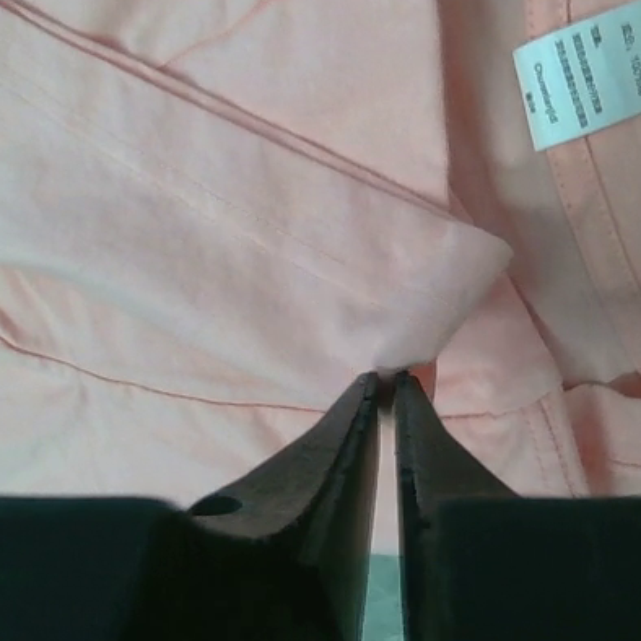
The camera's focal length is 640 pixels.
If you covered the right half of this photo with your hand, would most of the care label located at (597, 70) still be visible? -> no
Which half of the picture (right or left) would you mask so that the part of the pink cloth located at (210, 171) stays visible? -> right
